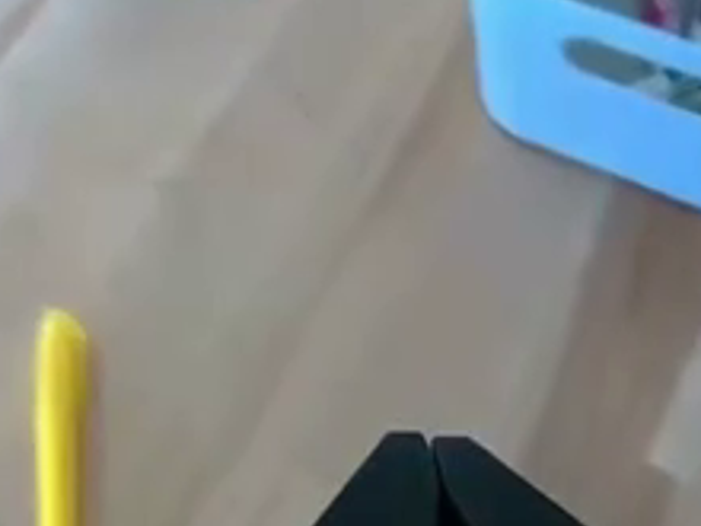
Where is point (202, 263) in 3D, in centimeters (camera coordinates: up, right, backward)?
(0.0, -4.8, -33.8)

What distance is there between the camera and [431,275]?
33.0 cm

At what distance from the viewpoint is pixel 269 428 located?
31.0 cm

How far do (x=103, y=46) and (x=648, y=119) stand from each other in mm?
198

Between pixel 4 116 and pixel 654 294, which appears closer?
pixel 654 294

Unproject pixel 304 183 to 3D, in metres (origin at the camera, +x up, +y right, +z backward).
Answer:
(0.026, -0.016, -0.350)

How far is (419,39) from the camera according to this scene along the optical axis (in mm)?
375

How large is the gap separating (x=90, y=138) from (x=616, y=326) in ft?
0.62

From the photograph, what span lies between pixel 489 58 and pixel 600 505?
139 mm

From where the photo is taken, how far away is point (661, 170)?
32.3 cm

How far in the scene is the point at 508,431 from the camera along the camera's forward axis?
304 mm

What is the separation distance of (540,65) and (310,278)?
97 millimetres

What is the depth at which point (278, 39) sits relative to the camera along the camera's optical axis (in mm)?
379

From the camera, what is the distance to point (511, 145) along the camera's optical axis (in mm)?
351

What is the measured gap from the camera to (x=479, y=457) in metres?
0.10

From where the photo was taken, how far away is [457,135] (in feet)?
1.16

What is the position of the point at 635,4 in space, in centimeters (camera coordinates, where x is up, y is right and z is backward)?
(9.1, 10.1, -37.1)

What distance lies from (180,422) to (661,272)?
0.16 meters

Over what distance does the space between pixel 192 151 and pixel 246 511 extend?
5.07 inches
